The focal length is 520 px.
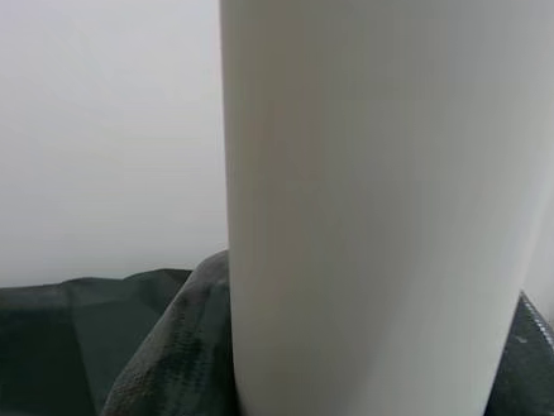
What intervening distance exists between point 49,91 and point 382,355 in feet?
1.697

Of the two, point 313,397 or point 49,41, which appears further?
point 49,41

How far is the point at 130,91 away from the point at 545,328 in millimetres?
534

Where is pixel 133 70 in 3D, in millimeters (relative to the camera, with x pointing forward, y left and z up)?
(540, 146, 140)

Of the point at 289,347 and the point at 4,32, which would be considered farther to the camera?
the point at 4,32

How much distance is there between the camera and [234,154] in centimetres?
6.1

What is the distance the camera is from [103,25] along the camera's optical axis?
20.01 inches

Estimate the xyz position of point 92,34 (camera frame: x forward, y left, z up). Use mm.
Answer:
(506, 175, 165)

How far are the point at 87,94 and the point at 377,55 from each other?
0.515m

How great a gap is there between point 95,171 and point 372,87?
21.04 inches

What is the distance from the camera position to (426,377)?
5.3 cm

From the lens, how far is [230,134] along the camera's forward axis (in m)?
0.063

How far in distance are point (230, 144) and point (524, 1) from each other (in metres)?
0.035

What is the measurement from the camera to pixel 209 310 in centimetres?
6.6

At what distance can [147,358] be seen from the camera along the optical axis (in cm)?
6.1

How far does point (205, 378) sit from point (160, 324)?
0.012m

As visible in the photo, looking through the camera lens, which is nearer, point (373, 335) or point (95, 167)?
point (373, 335)

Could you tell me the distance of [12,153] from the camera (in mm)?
498

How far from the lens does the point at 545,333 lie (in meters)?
0.062

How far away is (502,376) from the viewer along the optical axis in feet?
0.193

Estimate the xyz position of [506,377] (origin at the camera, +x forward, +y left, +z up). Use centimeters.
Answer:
(5.8, -2.7, -2.0)
